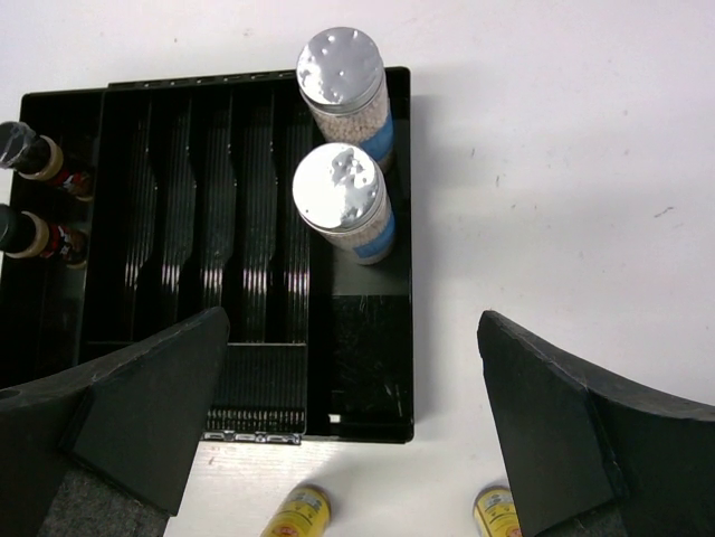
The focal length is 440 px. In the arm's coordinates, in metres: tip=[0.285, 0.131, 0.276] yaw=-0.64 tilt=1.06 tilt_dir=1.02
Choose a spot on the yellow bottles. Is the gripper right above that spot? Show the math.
Yellow bottles: at (296, 514)
Spot straight below the gripper: (406, 336)
Offset right in the image ≈ -0.081 m
Offset up in the image ≈ -0.137 m
Image right, in the arm's axes = (cos(yaw), sin(yaw)) = (cos(-0.64), sin(-0.64)) = (0.802, -0.597)
Image up, in the arm's axes = (-sin(yaw), cos(yaw)) = (0.597, 0.802)
Move = offset right · image right + offset up · image up = -0.081 · (0.802, -0.597) + (-0.137) · (0.597, 0.802) = (-0.147, -0.062) m
New position = tip + move = (0.285, 0.131) + (-0.147, -0.062) = (0.138, 0.069) m
Length of the move = √((-0.147)² + (-0.062)²) = 0.160 m
Lined up (within 0.02 m)? 0.160 ≥ 0.02, so no
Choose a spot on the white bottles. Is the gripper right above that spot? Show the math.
White bottles: at (341, 190)
Spot straight below the gripper: (406, 336)
Offset right in the image ≈ -0.028 m
Offset up in the image ≈ 0.085 m
Image right, in the arm's axes = (cos(yaw), sin(yaw)) = (cos(-0.64), sin(-0.64)) = (0.802, -0.597)
Image up, in the arm's axes = (-sin(yaw), cos(yaw)) = (0.597, 0.802)
Move = offset right · image right + offset up · image up = -0.028 · (0.802, -0.597) + 0.085 · (0.597, 0.802) = (0.028, 0.085) m
New position = tip + move = (0.285, 0.131) + (0.028, 0.085) = (0.313, 0.216) m
Length of the move = √(0.028² + 0.085²) = 0.089 m
Lined up (within 0.02 m)? 0.089 ≥ 0.02, so no
